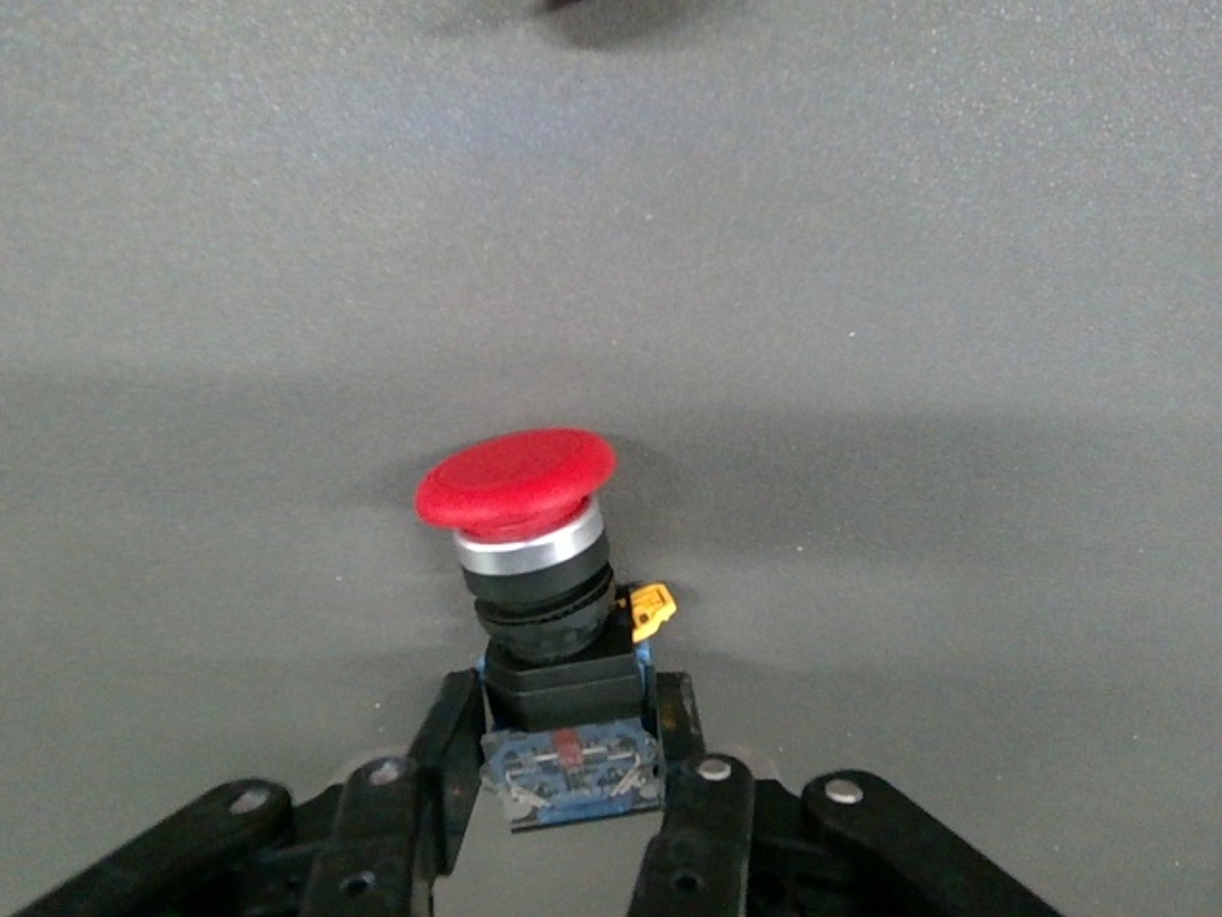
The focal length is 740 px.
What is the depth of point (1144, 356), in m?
0.160
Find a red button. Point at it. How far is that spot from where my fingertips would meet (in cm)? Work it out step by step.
Where the fingertips would meet: pixel (570, 746), depth ~ 16.4 cm
Red button: pixel (510, 488), depth ~ 14.0 cm
Ahead = object depth - fingertip depth = 14.0 - 16.4 = -2.4 cm
Right of the fingertips ~ -1.0 cm
Down from the fingertips ~ -5.8 cm
Total distance = sqrt(ahead**2 + right**2 + down**2) = sqrt((-2.4)**2 + (-1.0)**2 + (-5.8)**2) = 6.4 cm
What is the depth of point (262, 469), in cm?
16.3
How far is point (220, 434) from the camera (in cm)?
16.1
